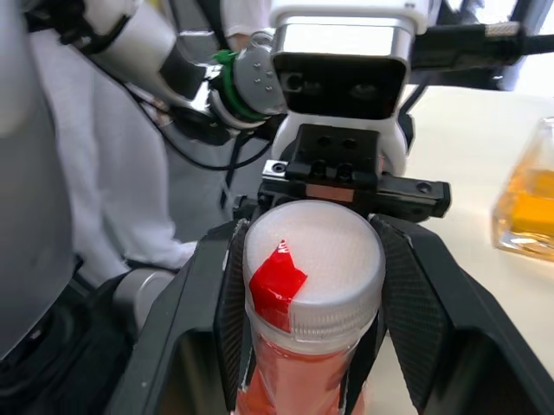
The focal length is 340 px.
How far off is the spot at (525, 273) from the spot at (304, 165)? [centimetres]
roughly 28.7 cm
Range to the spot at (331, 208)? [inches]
roughly 3.8 in
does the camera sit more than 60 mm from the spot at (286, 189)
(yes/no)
yes
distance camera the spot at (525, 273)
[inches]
roughly 12.0 in
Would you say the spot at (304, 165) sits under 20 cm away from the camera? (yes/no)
yes
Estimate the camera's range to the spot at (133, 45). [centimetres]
roughly 26.4 cm
